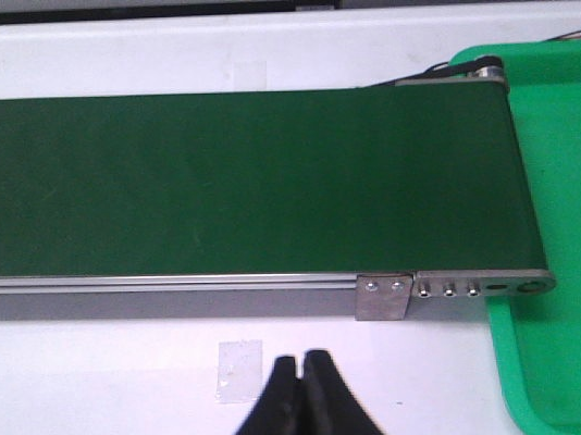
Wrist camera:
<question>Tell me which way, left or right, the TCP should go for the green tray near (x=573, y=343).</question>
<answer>right</answer>
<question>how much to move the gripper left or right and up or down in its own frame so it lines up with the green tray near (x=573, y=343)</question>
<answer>176 mm right, then 111 mm down</answer>
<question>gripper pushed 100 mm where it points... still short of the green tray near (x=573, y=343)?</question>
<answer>yep</answer>
